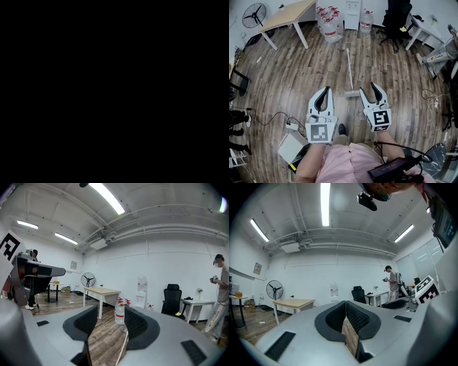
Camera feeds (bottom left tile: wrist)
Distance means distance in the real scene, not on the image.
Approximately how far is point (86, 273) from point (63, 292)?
199.4 cm

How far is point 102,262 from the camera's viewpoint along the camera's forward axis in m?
2.995

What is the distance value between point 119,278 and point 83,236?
2.997m

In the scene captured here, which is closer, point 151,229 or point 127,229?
point 151,229

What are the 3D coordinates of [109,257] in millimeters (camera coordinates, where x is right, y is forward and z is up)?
(-239, 2772, 797)

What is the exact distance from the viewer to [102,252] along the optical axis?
10.372 ft

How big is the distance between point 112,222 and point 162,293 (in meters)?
3.098

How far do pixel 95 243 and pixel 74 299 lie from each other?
2853 millimetres

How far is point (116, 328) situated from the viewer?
102.8cm

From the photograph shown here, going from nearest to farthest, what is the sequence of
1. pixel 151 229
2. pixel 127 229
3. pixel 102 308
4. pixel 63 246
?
pixel 151 229
pixel 102 308
pixel 127 229
pixel 63 246

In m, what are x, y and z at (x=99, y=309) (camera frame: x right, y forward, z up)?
(-0.541, 1.895, -1.247)

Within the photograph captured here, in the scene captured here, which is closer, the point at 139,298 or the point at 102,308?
the point at 139,298

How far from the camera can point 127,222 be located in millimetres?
1745

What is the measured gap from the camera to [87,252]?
13.507ft

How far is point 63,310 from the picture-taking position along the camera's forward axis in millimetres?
1221

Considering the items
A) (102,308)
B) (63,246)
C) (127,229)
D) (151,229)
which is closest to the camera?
(151,229)

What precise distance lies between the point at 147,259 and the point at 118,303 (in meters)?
1.648

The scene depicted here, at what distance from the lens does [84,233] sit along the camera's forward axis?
8.174 ft

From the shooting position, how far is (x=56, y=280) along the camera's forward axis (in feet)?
5.555

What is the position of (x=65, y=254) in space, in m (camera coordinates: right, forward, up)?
(-3.184, 3.133, 1.347)

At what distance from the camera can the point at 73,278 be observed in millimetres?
3614

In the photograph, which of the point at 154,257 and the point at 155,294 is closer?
the point at 155,294

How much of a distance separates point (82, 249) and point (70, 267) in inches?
57.60
